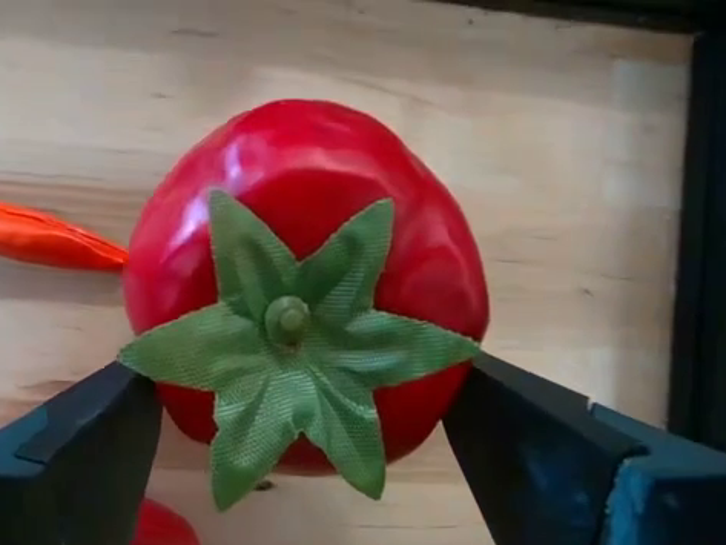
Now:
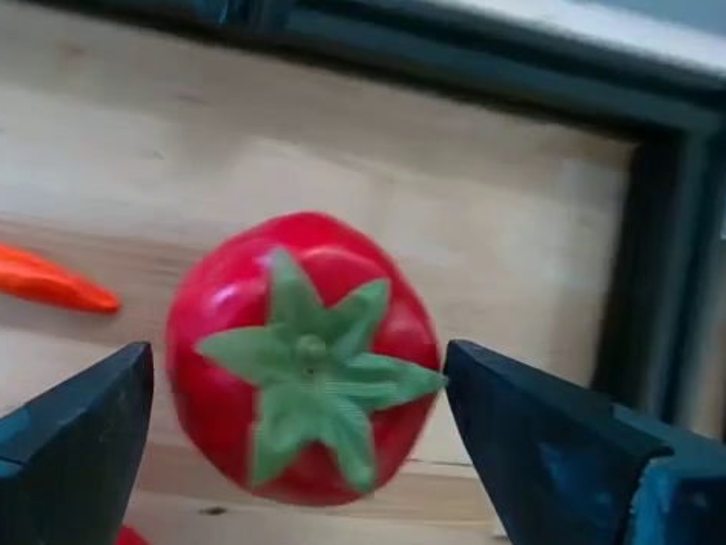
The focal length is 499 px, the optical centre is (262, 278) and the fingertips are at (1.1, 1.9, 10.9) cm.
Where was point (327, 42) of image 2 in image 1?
out of view
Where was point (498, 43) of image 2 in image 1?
out of view
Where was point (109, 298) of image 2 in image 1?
[122, 252]
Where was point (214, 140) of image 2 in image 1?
[219, 72]
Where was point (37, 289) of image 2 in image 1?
[44, 248]
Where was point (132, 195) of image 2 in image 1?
[137, 140]
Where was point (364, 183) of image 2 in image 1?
[395, 106]
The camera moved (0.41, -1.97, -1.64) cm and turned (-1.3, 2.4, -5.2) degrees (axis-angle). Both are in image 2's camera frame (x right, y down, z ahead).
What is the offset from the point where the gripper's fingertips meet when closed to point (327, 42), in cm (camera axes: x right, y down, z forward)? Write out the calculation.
Match in image 1: out of view, so can't triangulate
Estimated depth ≈ 14.5 cm
Right of the camera = (x − centre x) × depth ÷ focal length = (327 − 262) × 14.5 ÷ 499 = 1.9 cm
Down from the camera = (y − centre y) × depth ÷ focal length = (42 − 278) × 14.5 ÷ 499 = -6.9 cm
Offset = (right, down, depth) − fingertips = (1.9, -6.9, 14.5) − (1.1, 1.9, 10.9) = (0.8, -8.8, 3.6) cm
If I closed now, would that point be between the fingertips? no
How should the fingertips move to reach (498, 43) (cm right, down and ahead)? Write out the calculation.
Match in image 1: out of view, so can't triangulate
Estimated depth ≈ 15.2 cm
Right of the camera = (x − centre x) × depth ÷ focal length = (498 − 262) × 15.2 ÷ 499 = 7.2 cm
Down from the camera = (y − centre y) × depth ÷ focal length = (43 − 278) × 15.2 ÷ 499 = -7.2 cm
Offset = (right, down, depth) − fingertips = (7.2, -7.2, 15.2) − (1.1, 1.9, 10.9) = (6.1, -9.1, 4.3) cm
If I closed now, would that point be between the fingertips? no
